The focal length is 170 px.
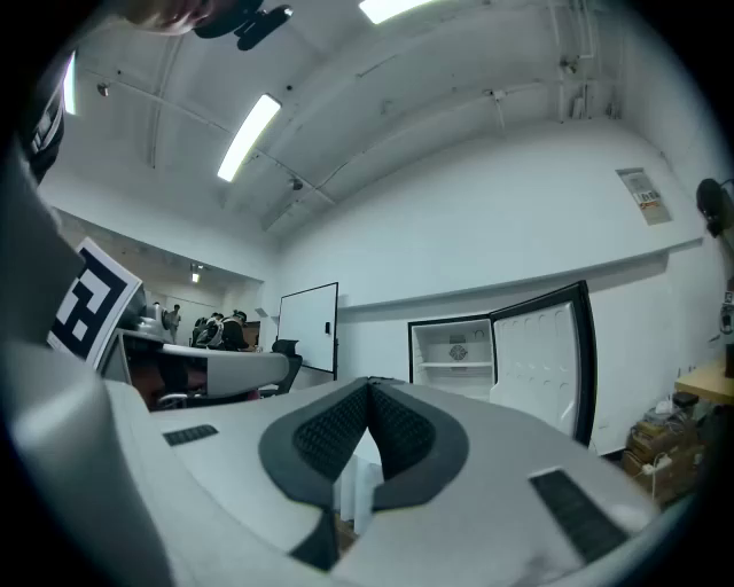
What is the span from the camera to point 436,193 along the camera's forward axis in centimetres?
147.2

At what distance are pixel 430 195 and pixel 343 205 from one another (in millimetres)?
1314

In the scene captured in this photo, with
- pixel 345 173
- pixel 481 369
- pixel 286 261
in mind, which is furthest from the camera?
pixel 286 261

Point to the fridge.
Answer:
(453,359)

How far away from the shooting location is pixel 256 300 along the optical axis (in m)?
3.136

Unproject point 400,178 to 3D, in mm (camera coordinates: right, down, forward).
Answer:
(381, -1345, 1798)

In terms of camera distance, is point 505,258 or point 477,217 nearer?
point 505,258

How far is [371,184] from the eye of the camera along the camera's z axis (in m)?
2.098

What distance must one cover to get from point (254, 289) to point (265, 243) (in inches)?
41.48

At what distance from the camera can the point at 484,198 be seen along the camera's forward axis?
118.1cm

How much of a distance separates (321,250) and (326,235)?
0.775ft

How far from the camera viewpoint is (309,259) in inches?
98.98

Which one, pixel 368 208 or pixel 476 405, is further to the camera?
pixel 368 208

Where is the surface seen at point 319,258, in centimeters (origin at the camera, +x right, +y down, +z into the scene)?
(-68.6, -47.9, 234.8)

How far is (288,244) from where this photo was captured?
10.344ft

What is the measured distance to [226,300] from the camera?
14.095 feet

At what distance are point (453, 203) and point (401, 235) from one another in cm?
55.8

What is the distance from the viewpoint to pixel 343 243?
210.3 cm
